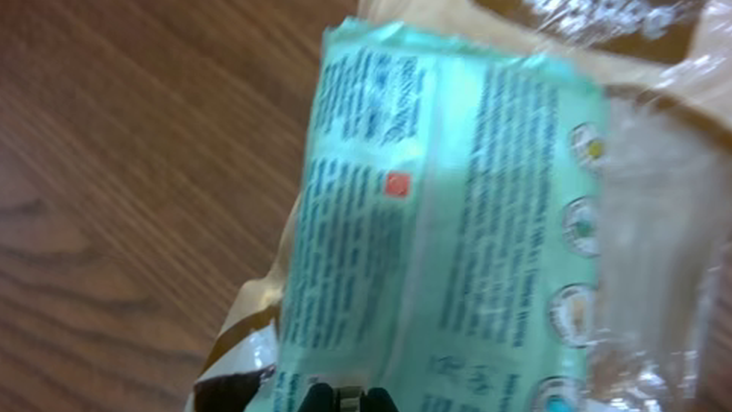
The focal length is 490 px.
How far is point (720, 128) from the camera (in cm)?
14.6
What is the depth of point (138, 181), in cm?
18.5
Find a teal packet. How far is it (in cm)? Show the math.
Location: (444, 280)
Endpoints: (292, 262), (591, 328)
Span in the image = √((591 - 292)² + (328 - 262)²) = 306 px
Physical span ≈ 6.5 cm
Distance = focal length × physical span / span in the image = 490 × 6.5 / 306 = 10.4 cm
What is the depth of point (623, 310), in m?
0.134
